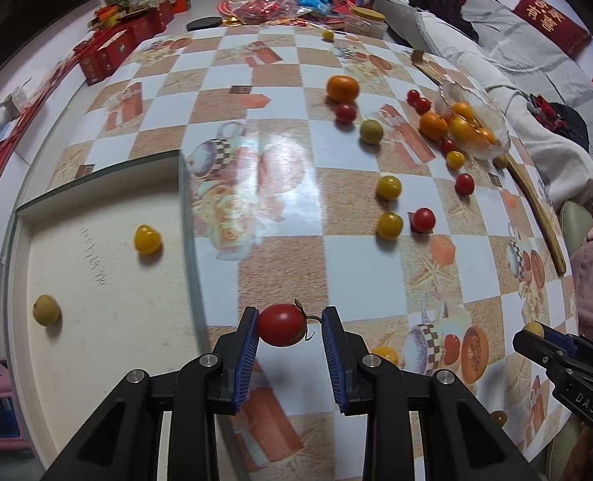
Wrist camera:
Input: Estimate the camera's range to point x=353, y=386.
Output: Roughly 6.4 centimetres
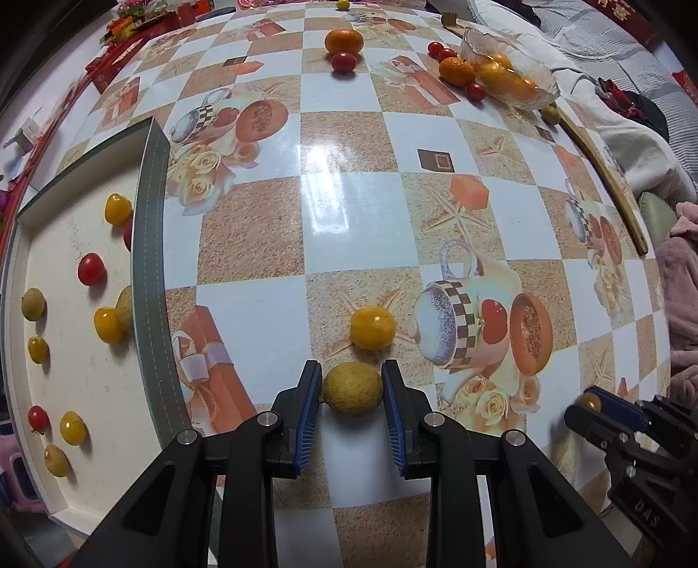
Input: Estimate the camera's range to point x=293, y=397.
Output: Roughly 9.3 centimetres
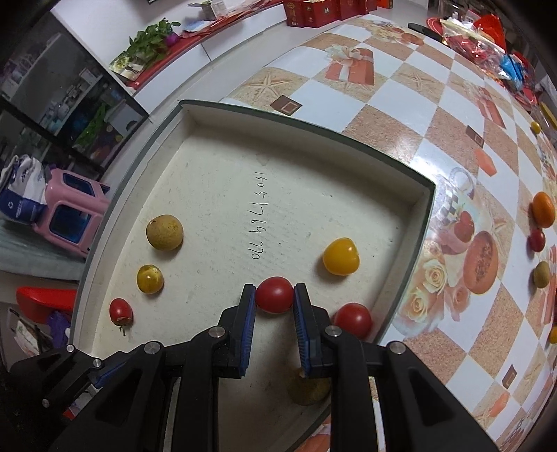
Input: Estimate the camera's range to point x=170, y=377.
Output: Roughly 6.0 centimetres
